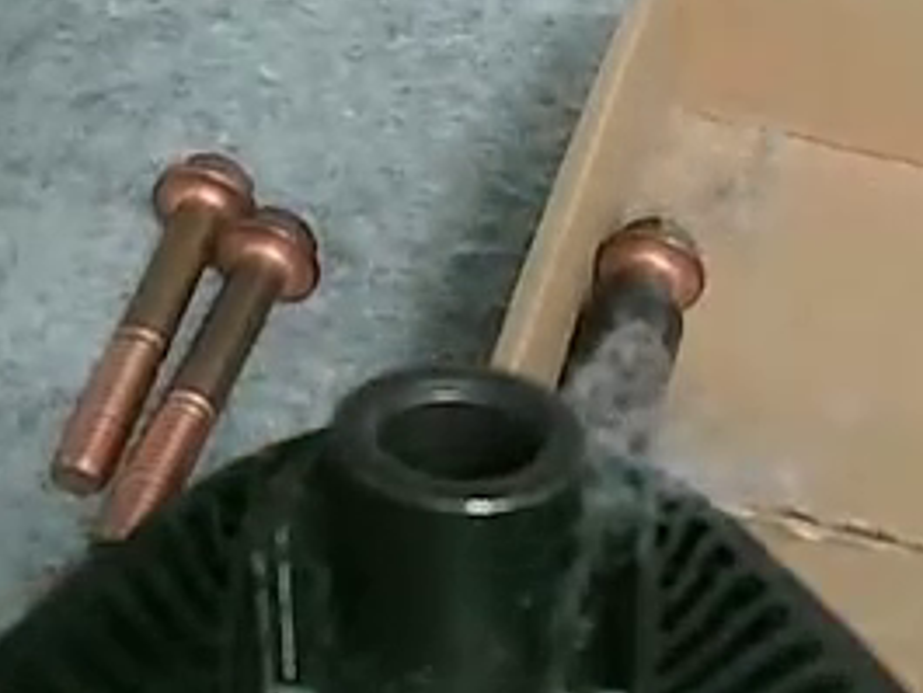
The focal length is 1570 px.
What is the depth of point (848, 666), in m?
0.098
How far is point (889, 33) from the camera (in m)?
0.337
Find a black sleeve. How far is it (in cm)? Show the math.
Location: (451, 565)
Opposite edges: (260, 593), (579, 651)
Size in the image = √((579 - 260)² + (651 - 593)²) = 324 px
True size ≈ 2.4 cm
Depth = focal length · true size / size in the image = 1570 · 2.4 / 324 = 11.6 cm
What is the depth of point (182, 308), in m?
0.286
